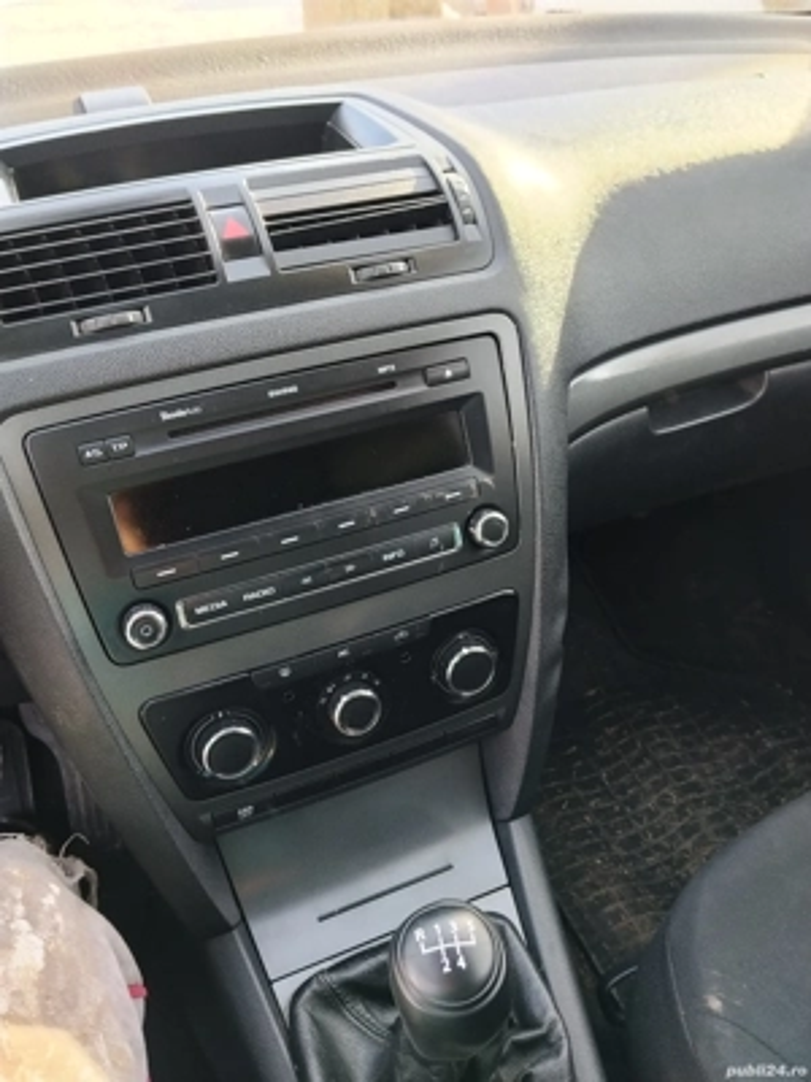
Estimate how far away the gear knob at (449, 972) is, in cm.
44.2
